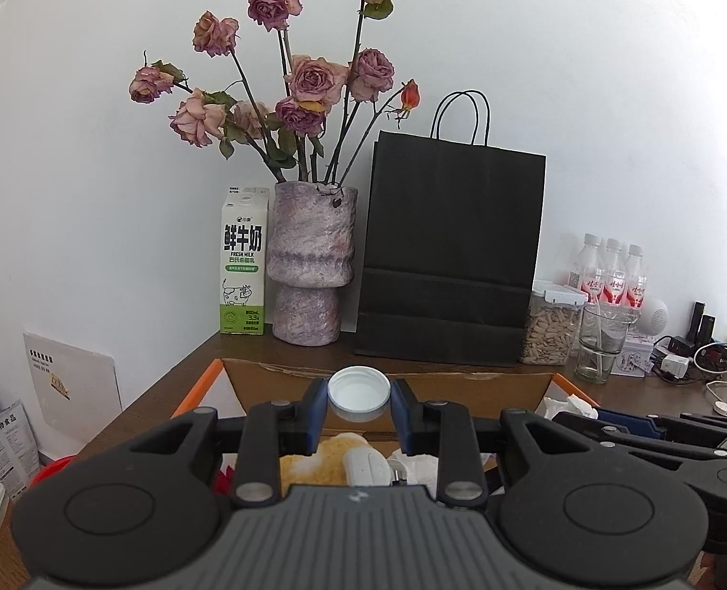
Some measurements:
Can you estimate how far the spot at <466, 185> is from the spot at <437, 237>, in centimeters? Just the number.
8.8
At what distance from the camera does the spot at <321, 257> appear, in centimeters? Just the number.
49.1
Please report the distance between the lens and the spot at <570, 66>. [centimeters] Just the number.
50.3
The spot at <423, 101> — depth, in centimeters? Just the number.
53.8
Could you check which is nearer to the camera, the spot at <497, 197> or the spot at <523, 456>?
spot at <523, 456>
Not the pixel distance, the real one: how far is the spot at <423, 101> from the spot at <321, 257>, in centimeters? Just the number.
32.3
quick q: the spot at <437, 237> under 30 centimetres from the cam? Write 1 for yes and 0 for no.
0
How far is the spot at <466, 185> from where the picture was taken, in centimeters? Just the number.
47.9
